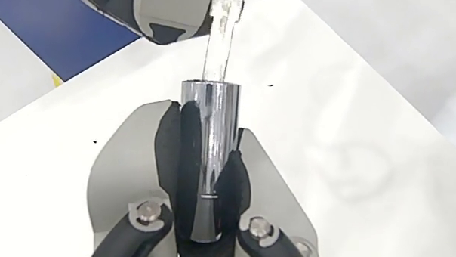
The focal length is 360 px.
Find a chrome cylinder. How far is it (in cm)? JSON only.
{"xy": [211, 103], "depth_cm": 11.0}
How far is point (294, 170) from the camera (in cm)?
40.9
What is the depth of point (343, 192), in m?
0.38
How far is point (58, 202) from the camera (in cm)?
48.1
